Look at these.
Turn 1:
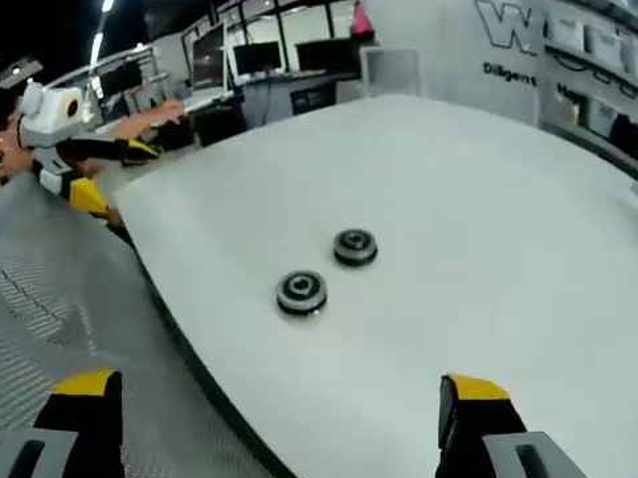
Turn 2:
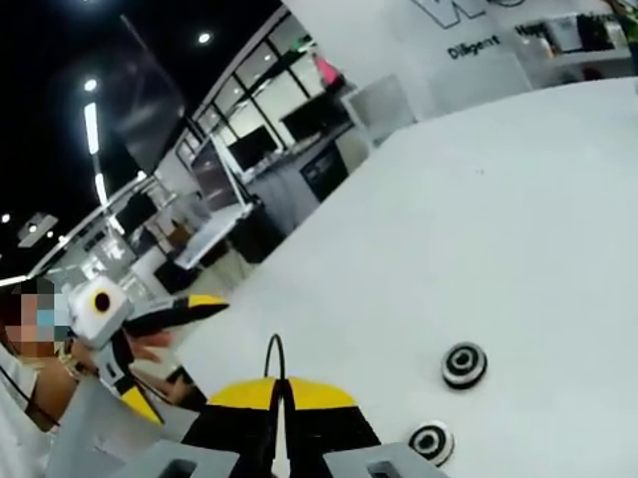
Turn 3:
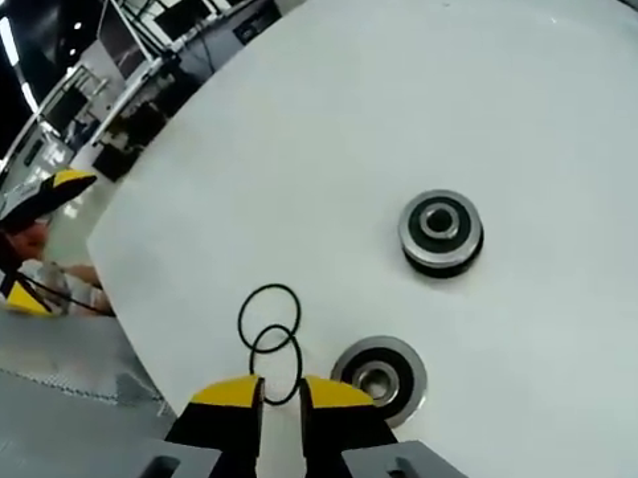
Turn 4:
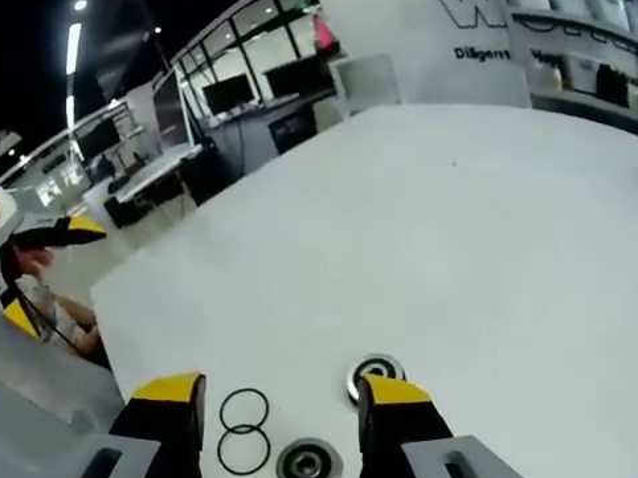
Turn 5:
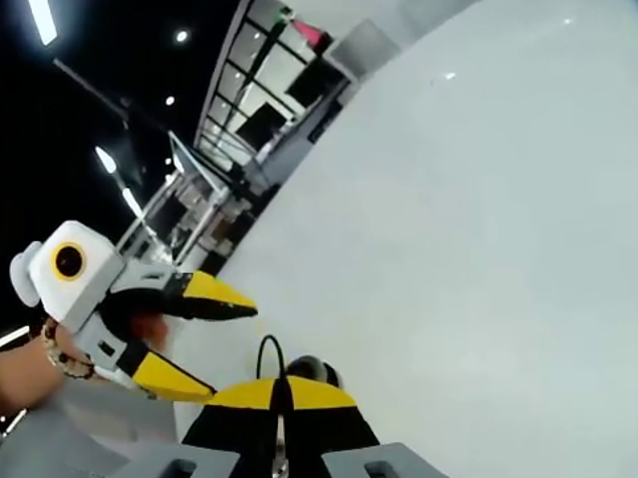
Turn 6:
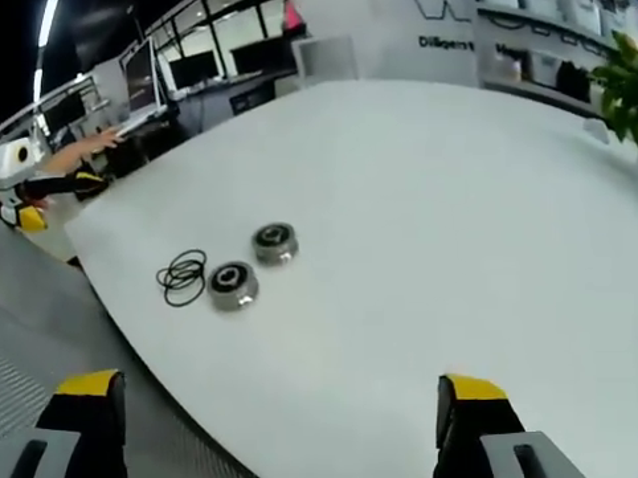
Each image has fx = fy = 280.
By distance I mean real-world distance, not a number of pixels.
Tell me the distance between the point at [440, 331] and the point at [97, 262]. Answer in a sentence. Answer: The distance of the point at [440, 331] from the point at [97, 262] is about 16.0 in.
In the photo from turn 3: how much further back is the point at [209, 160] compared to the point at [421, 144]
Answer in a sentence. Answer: Taking the point at [421, 144] as the reference, the point at [209, 160] is farther away by 4.6 in.
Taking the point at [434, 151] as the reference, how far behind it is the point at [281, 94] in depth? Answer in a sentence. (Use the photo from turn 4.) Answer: Relative to the point at [434, 151], the point at [281, 94] is further back by 113.3 in.
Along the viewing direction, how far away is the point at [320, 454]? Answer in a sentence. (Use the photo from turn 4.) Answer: The point at [320, 454] is at a depth of 5.4 in.
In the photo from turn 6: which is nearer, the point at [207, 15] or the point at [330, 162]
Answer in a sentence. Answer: Of the two, the point at [207, 15] and the point at [330, 162], the one nearest the camera is the point at [330, 162].
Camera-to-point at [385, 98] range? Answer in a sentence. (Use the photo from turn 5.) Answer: The image puts the point at [385, 98] at a depth of 20.8 in.
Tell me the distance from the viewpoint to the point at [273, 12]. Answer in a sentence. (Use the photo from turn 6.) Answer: The distance between the camera and the point at [273, 12] comes out to 105.6 in.
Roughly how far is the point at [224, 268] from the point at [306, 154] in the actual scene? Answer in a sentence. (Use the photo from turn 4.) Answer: In the real scene, the point at [224, 268] and the point at [306, 154] are separated by 17.5 in, point to point.
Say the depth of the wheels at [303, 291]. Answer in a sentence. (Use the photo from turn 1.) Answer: The estimated depth of the wheels at [303, 291] from the camera is 8.7 in.
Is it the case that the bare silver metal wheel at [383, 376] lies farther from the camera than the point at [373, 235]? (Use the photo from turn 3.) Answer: nope
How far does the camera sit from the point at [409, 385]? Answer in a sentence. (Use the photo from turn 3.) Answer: Seen from the camera, the point at [409, 385] lies at a depth of 3.7 in.
